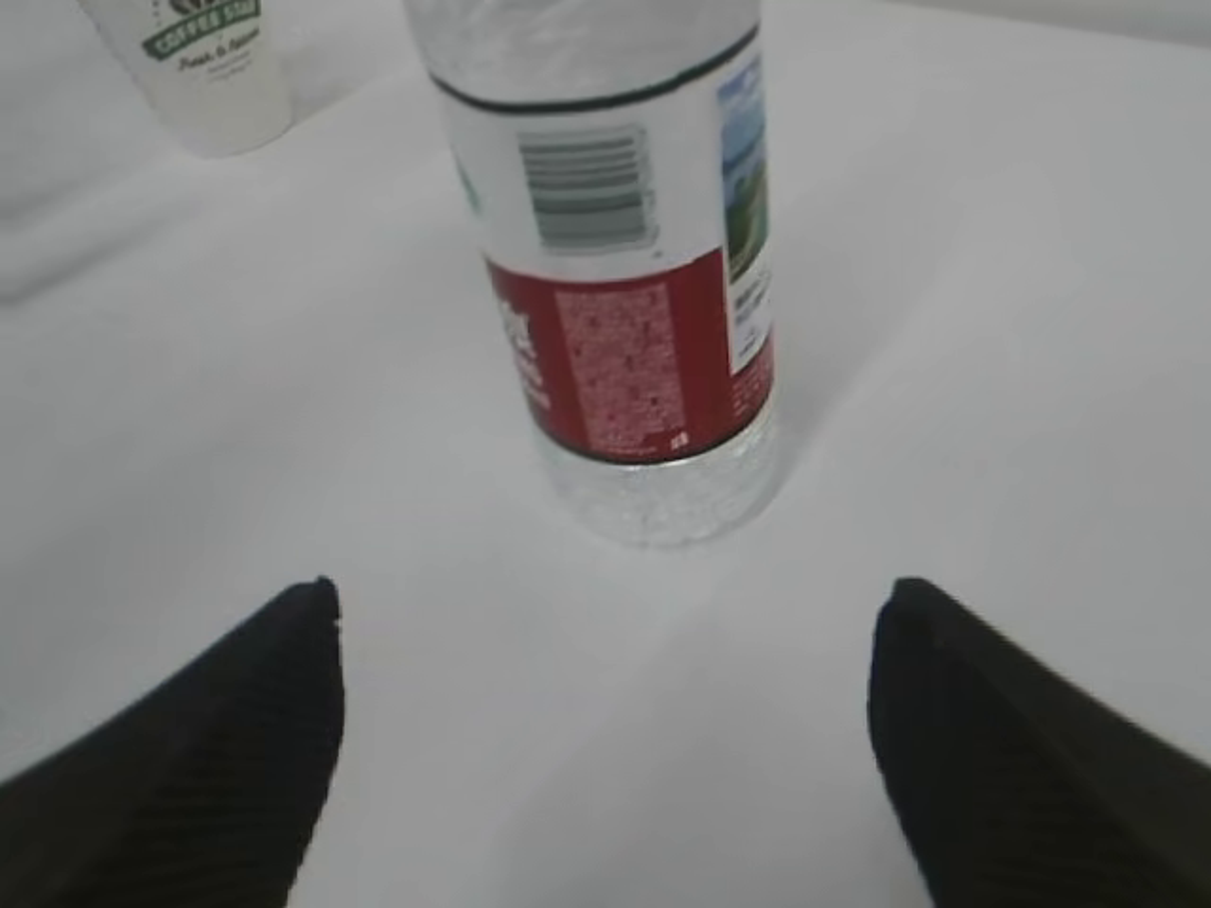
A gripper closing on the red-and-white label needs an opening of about 0.056 m.
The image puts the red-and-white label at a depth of 0.165 m.
